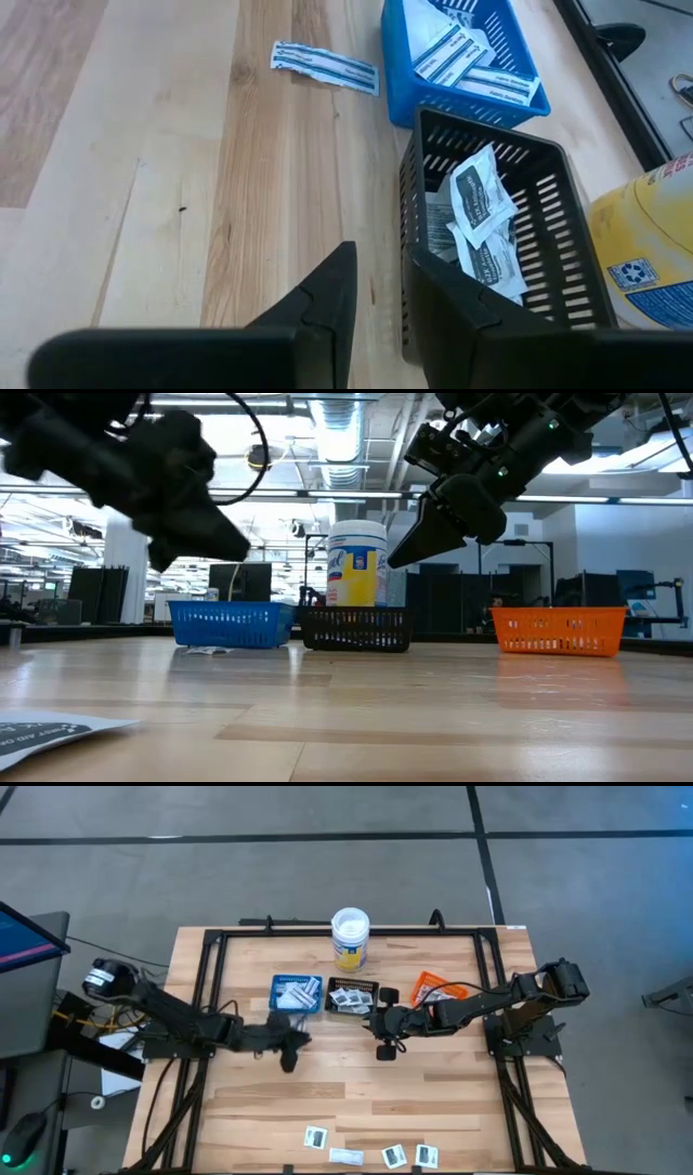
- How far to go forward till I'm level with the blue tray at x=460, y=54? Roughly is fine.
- Approx. 0.20 meters
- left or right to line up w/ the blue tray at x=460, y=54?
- Right
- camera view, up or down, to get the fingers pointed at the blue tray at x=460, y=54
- Up
